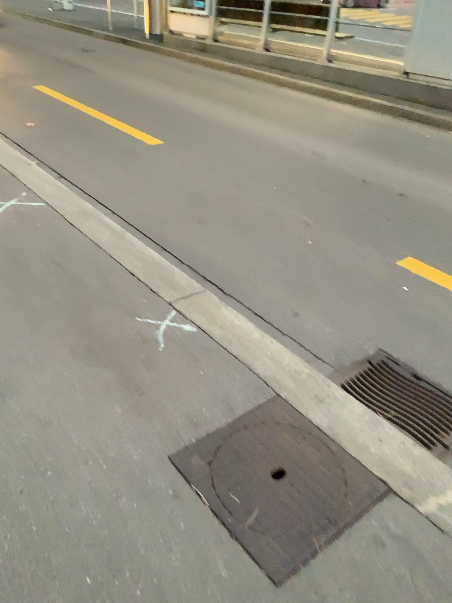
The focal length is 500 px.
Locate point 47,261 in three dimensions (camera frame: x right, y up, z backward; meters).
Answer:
(-0.97, 0.18, -2.71)

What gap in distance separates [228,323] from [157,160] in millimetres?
2693

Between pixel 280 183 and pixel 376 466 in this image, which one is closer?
pixel 376 466

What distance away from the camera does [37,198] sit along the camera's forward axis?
3502 millimetres

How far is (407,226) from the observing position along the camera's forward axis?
3656 millimetres

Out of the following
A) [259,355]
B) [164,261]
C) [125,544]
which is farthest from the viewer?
[164,261]

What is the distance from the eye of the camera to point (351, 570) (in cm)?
138

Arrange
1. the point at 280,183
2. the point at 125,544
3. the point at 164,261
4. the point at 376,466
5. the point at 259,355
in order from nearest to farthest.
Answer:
the point at 125,544, the point at 376,466, the point at 259,355, the point at 164,261, the point at 280,183

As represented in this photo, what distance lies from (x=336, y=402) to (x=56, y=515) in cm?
109

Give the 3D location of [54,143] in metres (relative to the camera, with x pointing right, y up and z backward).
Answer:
(-1.63, 1.44, -4.76)

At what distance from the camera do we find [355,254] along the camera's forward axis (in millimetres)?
3209

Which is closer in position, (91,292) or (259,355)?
(259,355)

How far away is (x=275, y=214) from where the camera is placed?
3684 millimetres

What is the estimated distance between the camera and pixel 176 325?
2.31m

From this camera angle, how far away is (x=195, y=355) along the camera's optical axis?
214 cm

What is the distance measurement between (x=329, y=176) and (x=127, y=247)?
229 cm

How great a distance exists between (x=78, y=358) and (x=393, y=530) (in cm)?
131

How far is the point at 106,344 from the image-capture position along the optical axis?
2129 millimetres

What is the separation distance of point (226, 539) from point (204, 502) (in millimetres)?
136

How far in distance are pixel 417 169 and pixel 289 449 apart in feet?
12.6

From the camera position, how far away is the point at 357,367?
2.31 m

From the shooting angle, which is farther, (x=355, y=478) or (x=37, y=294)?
(x=37, y=294)

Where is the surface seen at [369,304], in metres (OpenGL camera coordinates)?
(0.79, -0.05, -2.74)
